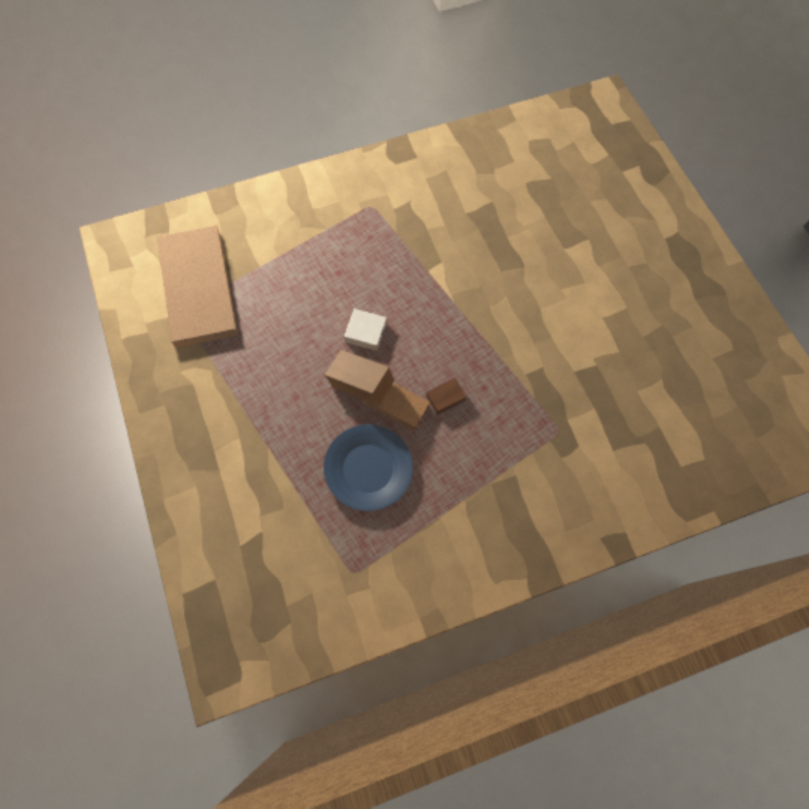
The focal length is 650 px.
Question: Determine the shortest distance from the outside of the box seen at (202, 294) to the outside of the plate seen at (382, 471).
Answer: 10.7 inches

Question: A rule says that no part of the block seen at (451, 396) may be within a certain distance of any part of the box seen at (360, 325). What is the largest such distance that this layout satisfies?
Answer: 4.8 inches

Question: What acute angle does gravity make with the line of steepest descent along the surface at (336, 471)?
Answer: 67 degrees

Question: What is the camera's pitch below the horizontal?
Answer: 68 degrees

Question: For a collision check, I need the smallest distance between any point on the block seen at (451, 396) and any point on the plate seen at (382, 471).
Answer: 3.1 inches

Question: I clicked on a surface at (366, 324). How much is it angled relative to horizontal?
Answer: 0 degrees

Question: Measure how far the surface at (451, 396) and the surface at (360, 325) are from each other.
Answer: 8.1 inches

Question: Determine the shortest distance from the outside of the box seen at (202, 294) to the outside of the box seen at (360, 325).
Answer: 7.6 inches

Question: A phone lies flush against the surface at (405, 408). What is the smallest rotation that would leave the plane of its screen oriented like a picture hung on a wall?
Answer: 90 degrees

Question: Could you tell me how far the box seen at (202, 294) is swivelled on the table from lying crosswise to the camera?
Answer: 76 degrees

